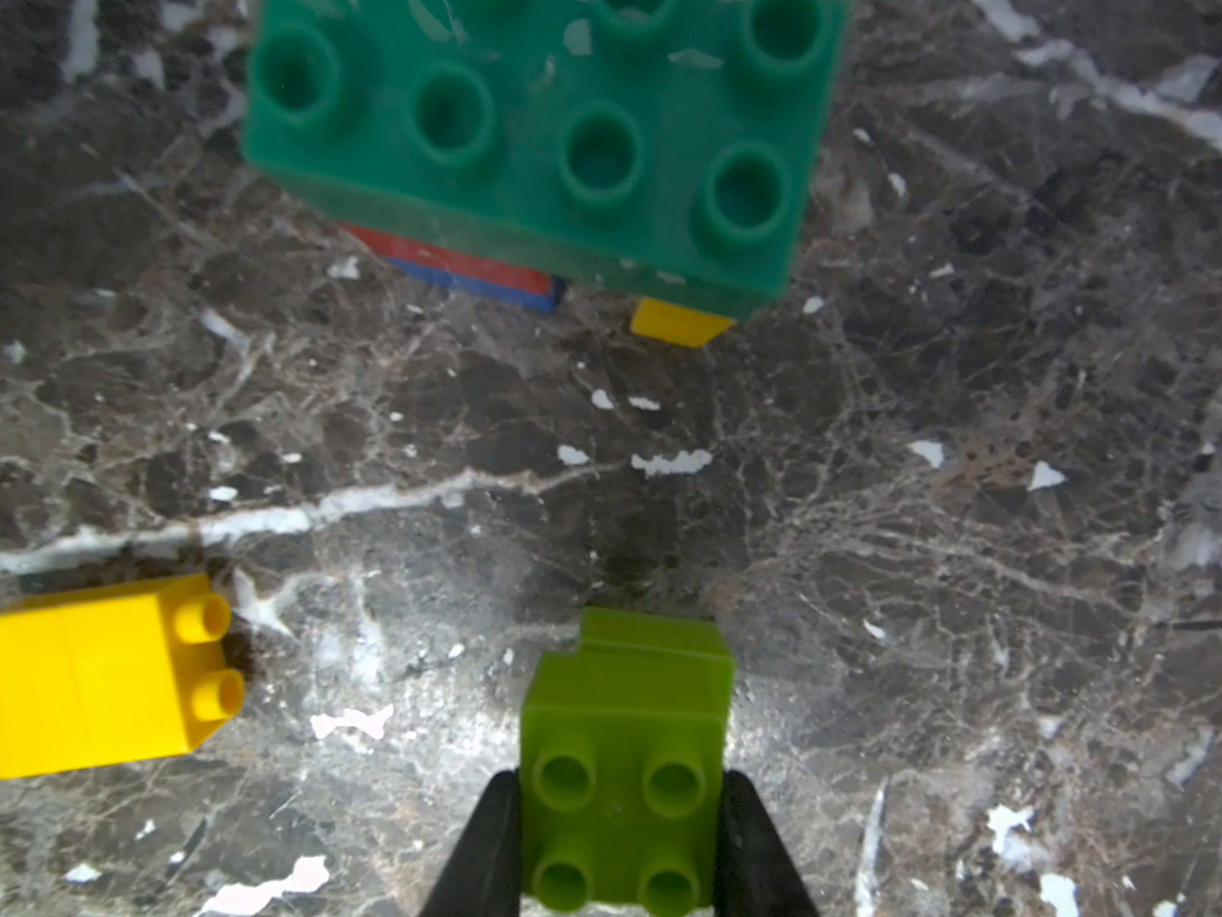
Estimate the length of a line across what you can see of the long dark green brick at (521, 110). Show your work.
Actual size ≈ 6.0 cm
Endpoints: (253, 50), (811, 176)
Size in the image = √((811 - 253)² + (176 - 50)²) = 572 px
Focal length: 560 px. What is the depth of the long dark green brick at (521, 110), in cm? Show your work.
Distance from the camera = focal length × actual size / size in the image = 560 × 6.0 / 572 = 5.9 cm
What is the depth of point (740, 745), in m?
0.134
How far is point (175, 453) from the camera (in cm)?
12.2
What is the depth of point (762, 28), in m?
0.061
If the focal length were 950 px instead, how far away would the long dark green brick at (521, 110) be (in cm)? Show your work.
Distance from the camera = focal length × actual size / size in the image = 950 × 6.0 / 572 = 10.0 cm
